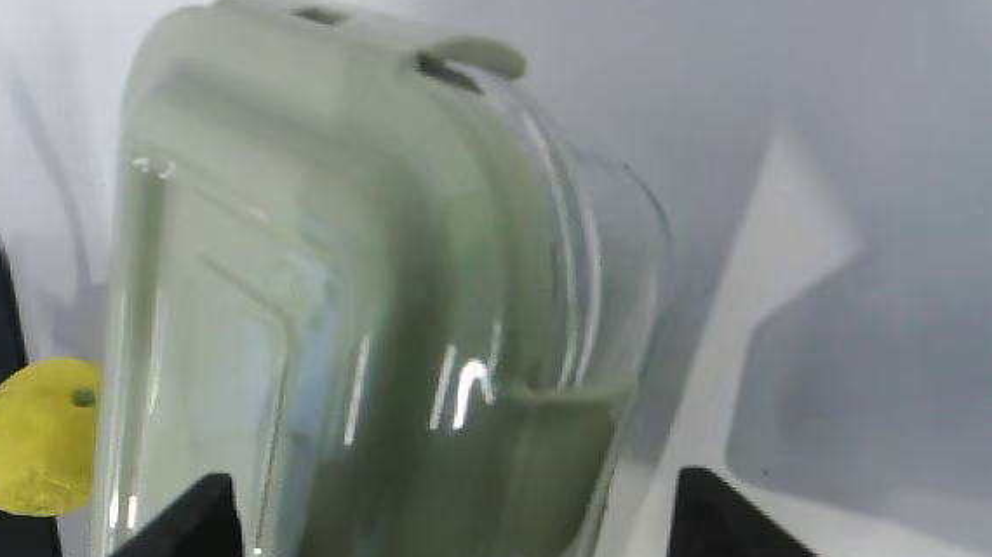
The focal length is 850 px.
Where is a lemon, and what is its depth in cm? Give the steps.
Position in the image: (30, 449)
Edge pixels: (26, 514), (38, 363)
Size in the image = sqrt((38 - 26)**2 + (514 - 363)**2) = 151 px
Real size ~ 5.0 cm
Depth = focal length * real size / size in the image = 850 * 5.0 / 151 = 28.1 cm
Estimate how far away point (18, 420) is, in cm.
26.6
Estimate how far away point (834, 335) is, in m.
0.122
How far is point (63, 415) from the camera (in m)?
0.267
